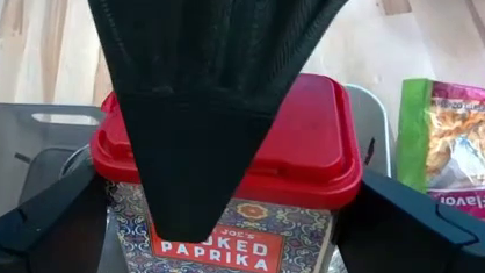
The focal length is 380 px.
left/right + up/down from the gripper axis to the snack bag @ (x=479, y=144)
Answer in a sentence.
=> Shift 15.2 centimetres to the right and 3.4 centimetres down.
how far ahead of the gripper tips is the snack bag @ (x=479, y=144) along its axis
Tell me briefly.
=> Something like 9.4 centimetres.
